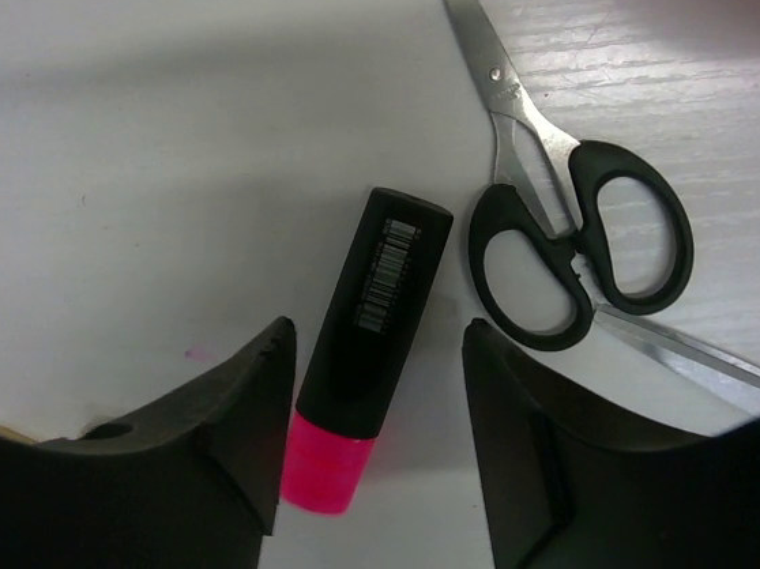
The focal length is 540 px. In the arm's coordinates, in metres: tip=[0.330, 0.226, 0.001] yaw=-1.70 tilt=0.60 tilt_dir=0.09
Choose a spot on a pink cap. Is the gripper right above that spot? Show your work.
Pink cap: pixel (327, 466)
Spot straight below the gripper: (380, 327)
Offset right in the picture ~ -0.016 m
Offset up in the picture ~ -0.045 m
Picture right, in the arm's axes = (cos(yaw), sin(yaw)) = (cos(-1.70), sin(-1.70)) = (-0.129, -0.992)
Picture up, in the arm's axes = (-sin(yaw), cos(yaw)) = (0.992, -0.129)
Move = offset right * picture right + offset up * picture up = -0.016 * (-0.129, -0.992) + (-0.045) * (0.992, -0.129) = (-0.043, 0.022) m
Target = tip + move = (0.330, 0.226) + (-0.043, 0.022) = (0.287, 0.248) m
Length of the move = sqrt((-0.043)**2 + 0.022**2) = 0.048 m
Lined up (within 0.02 m)? 0.048 >= 0.02, so no
